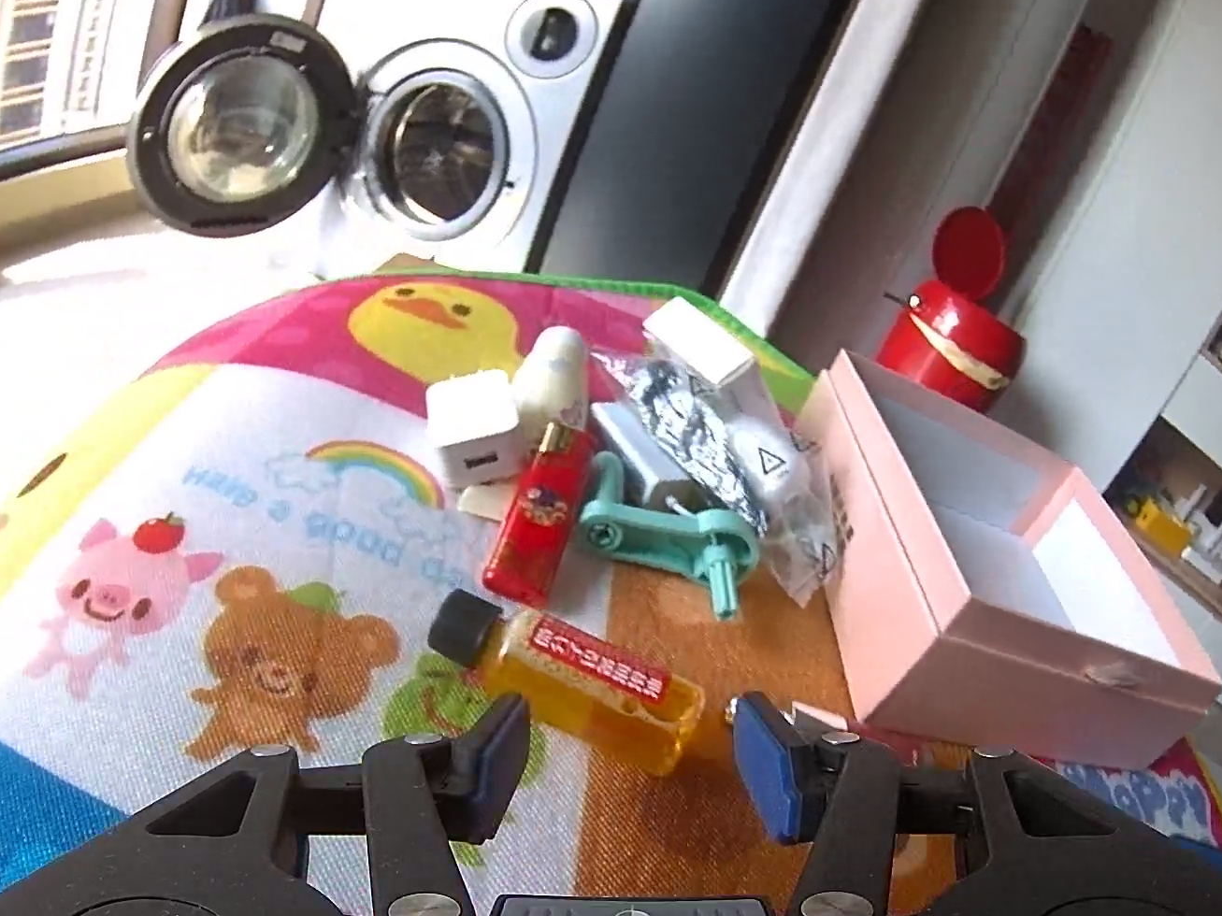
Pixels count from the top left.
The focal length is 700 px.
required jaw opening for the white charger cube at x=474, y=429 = 34 millimeters
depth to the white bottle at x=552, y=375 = 313 millimeters
